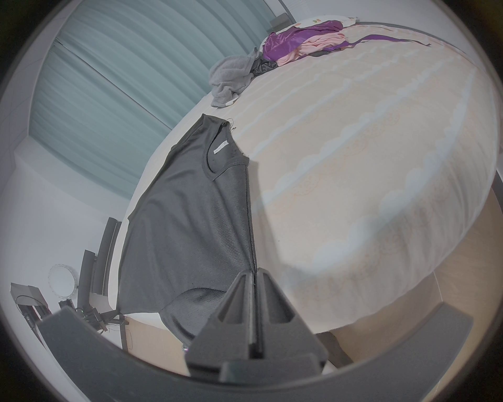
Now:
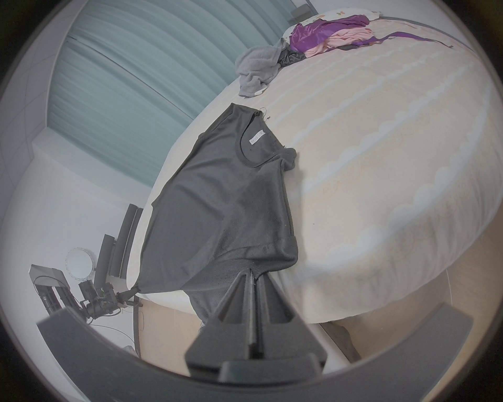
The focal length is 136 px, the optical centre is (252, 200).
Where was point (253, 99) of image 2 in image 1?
[224, 110]
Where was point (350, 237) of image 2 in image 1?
[306, 254]
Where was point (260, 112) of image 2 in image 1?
[227, 123]
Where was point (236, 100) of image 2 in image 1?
[208, 111]
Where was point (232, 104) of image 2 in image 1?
[203, 115]
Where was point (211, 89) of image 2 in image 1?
[190, 99]
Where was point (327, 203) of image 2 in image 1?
[283, 217]
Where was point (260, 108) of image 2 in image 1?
[227, 119]
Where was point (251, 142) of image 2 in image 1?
[215, 152]
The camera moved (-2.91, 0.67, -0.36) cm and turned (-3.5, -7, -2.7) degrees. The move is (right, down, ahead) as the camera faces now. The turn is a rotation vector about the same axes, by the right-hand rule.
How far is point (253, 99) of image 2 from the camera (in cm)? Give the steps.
Same point in image 1: (224, 110)
Lens distortion: too large to triangulate
Estimated depth ≈ 35.1 cm
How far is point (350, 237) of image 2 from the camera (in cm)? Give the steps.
Same point in image 1: (306, 254)
Lens distortion: too large to triangulate
Estimated depth ≈ 9.2 cm
